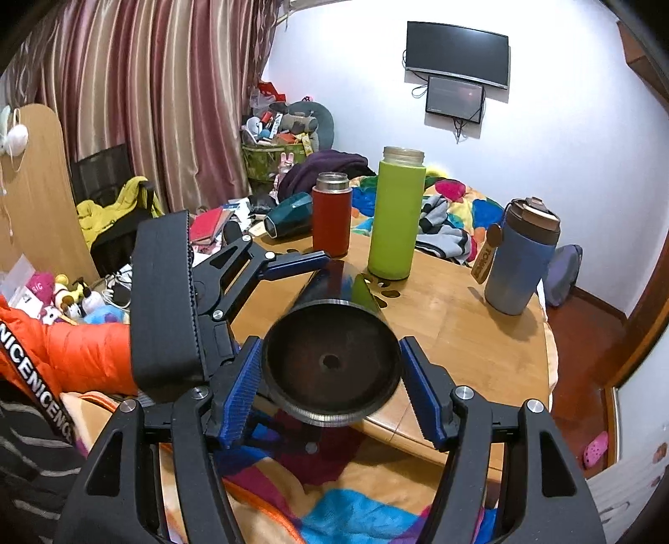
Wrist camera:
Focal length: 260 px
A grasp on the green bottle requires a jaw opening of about 2in.
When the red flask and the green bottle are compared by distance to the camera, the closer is the green bottle.
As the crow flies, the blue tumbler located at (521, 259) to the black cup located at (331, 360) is 11in.
